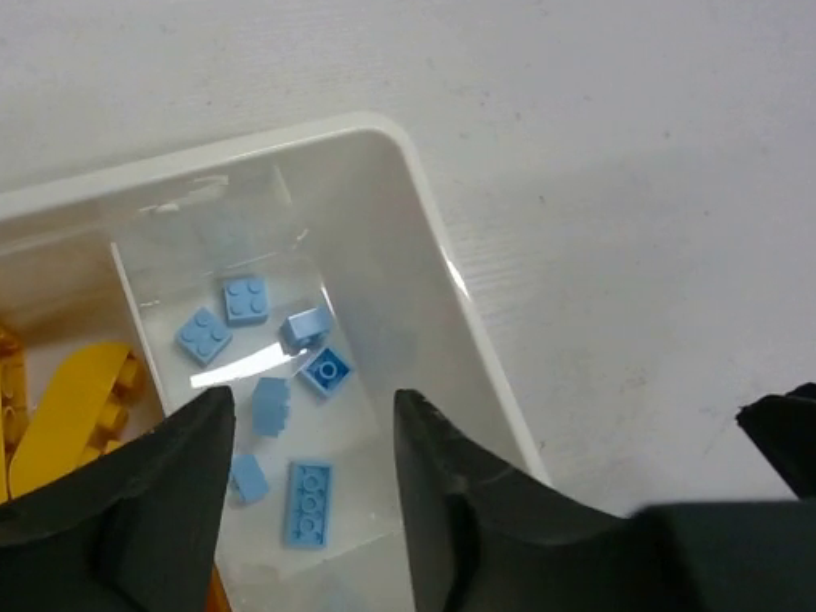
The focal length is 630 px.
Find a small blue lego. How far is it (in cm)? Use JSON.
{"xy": [307, 511], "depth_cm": 24.1}
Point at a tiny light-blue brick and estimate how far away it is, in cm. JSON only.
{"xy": [248, 309], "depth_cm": 24.7}
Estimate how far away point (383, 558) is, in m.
0.224
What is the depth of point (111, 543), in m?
0.072
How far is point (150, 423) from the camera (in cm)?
22.9
